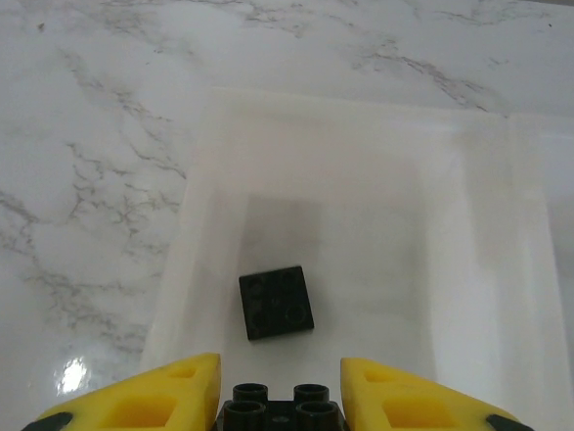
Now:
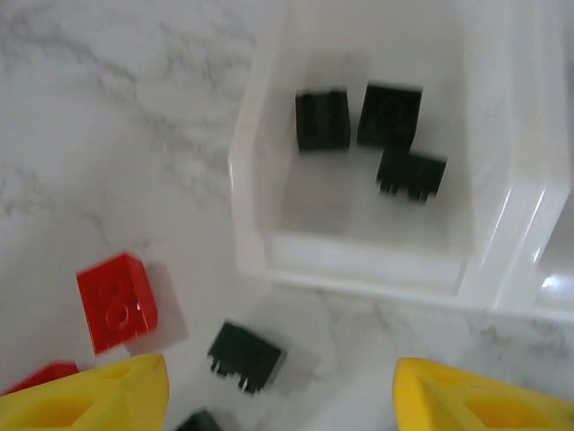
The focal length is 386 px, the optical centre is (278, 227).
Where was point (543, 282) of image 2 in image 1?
out of view
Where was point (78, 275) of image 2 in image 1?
out of view
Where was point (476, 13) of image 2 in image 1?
[445, 194]
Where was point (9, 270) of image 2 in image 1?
out of view
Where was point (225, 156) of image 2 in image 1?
[141, 336]
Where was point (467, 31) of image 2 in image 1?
[434, 206]
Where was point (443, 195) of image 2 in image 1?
hidden
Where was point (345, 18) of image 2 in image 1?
[291, 172]
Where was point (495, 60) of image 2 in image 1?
[473, 289]
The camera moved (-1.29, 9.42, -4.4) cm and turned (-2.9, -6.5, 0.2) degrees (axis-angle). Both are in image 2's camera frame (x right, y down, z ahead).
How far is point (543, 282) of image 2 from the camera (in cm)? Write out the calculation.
Match in image 1: out of view, so can't triangulate
Estimated depth ~ 16.4 cm
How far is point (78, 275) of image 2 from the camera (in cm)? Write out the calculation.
Match in image 1: out of view, so can't triangulate
Estimated depth ~ 21.4 cm
